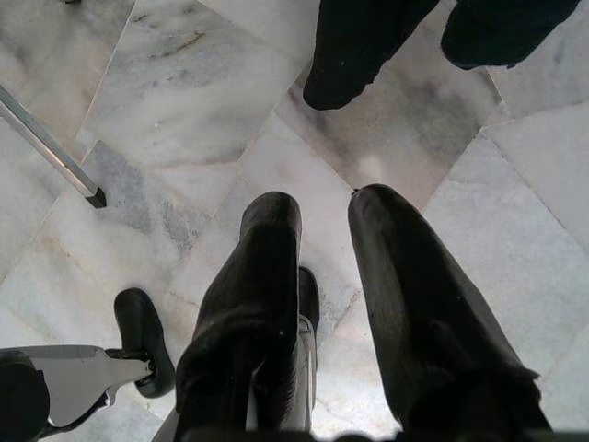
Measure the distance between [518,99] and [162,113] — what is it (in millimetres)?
622

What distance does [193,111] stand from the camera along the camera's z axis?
0.67 m

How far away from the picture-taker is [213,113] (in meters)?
0.67

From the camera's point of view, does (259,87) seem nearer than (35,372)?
No

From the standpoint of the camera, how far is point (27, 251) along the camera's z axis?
0.68m

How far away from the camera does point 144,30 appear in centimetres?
68.6

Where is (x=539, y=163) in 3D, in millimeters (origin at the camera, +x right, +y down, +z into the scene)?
(414, -92, 625)

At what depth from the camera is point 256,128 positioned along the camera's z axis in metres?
0.66

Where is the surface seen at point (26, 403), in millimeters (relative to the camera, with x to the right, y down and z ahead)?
(-240, 166, 335)

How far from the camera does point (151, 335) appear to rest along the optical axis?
636 millimetres

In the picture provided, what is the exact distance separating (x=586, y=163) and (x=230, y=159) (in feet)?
1.98

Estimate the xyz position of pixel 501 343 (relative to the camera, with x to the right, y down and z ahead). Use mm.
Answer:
(40, 24, 71)

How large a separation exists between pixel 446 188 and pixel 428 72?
202mm

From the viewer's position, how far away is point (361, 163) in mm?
643

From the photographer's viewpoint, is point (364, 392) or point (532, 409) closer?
point (532, 409)

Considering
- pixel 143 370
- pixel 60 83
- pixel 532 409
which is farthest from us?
pixel 60 83

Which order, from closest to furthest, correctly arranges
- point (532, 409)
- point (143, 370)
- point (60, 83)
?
point (532, 409)
point (143, 370)
point (60, 83)

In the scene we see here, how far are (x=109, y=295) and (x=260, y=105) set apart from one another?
1.422 feet

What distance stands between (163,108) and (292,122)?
0.778 feet

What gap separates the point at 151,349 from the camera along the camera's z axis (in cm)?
62.9

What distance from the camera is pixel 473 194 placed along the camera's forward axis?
0.63 metres

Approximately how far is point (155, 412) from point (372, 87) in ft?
2.24

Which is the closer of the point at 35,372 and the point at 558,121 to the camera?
the point at 35,372
